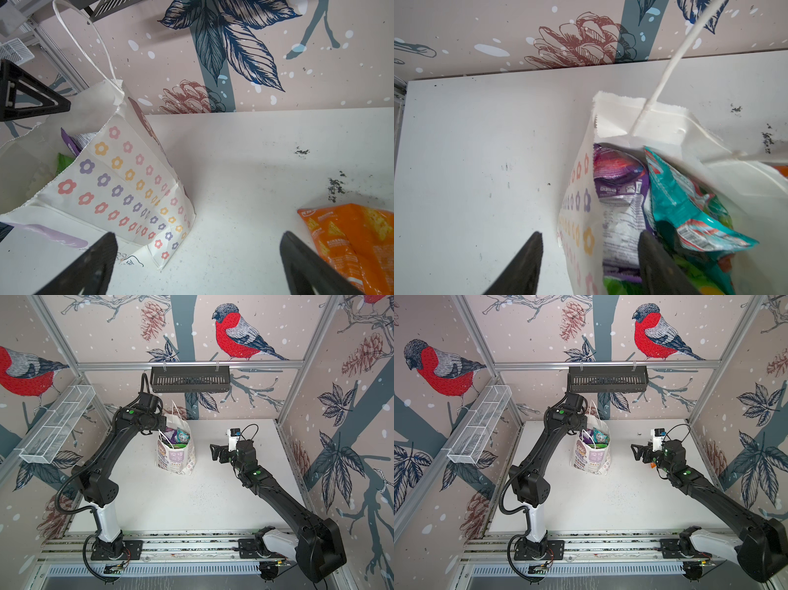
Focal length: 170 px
wrist-cam fingertip alignment to the orange snack packet at (362,245) (centimetres)	right 20.8 and down 11.3
forward distance from the fingertips along the tool axis to the orange snack packet at (362,245) (centimetres)	6.9
